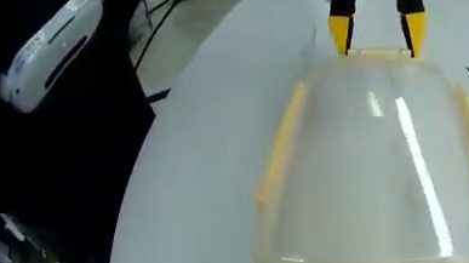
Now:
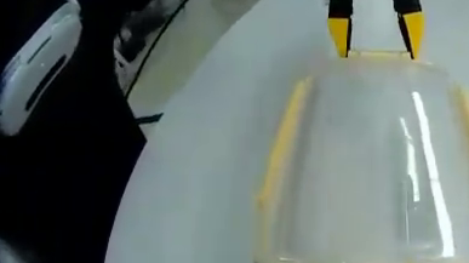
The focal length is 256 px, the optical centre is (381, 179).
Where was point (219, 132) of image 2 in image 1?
[235, 75]
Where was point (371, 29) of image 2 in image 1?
hidden
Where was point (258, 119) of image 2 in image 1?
[265, 64]
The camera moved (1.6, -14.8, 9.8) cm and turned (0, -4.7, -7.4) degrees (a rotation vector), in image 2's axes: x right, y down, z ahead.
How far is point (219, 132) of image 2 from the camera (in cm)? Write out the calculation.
Same point in image 1: (235, 75)
Lens distortion: too large to triangulate
Depth by eye ≈ 28.6 cm
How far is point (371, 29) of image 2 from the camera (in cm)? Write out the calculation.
Same point in image 1: hidden, so can't triangulate
Depth by eye ≈ 48.1 cm
